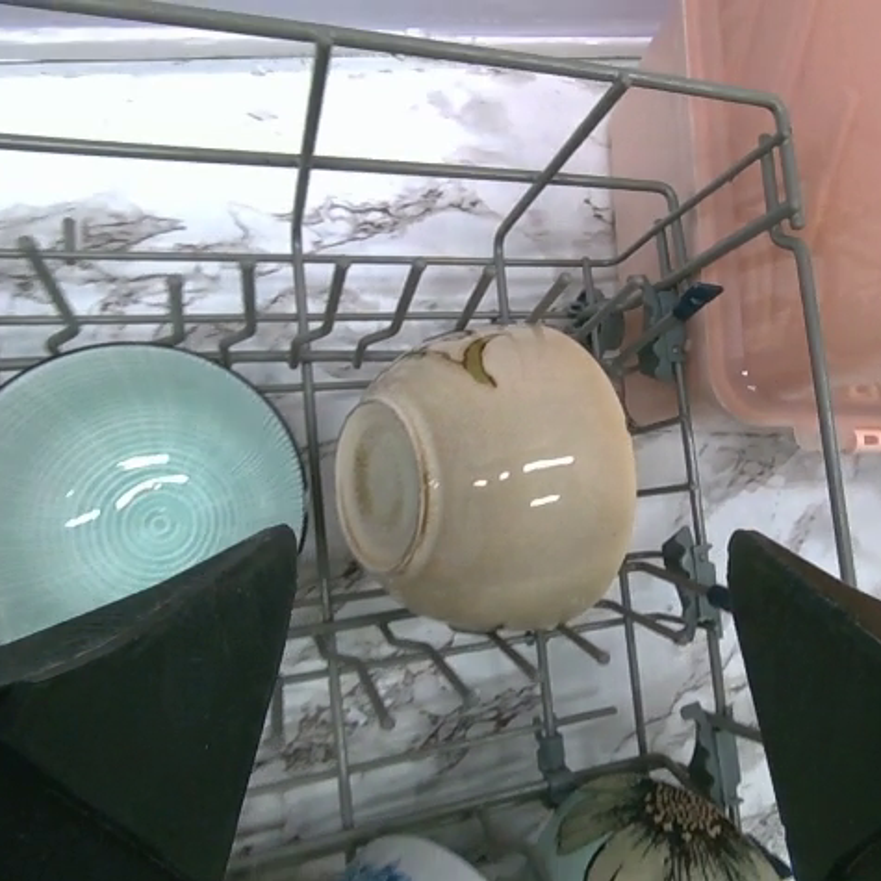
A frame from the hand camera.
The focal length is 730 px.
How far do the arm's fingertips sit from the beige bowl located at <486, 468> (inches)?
The distance from the fingertips to the beige bowl located at <486, 468> is 2.8 inches.
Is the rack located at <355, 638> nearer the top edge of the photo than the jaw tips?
No.
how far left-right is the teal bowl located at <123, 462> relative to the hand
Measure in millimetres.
The lateral move that lines the hand up with the teal bowl located at <123, 462> is 144 millimetres to the left.
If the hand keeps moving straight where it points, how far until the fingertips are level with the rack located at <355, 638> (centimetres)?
Along the tool axis, the rack located at <355, 638> sits beyond the tool tip by 6.6 centimetres.
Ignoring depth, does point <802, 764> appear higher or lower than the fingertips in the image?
Point <802, 764> is lower in the image.
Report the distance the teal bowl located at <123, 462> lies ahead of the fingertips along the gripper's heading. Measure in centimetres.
Along where the gripper points, the separation between its tips and the teal bowl located at <123, 462> is 8.2 centimetres.
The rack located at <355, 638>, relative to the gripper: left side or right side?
Measured against the claw, the rack located at <355, 638> lies left.
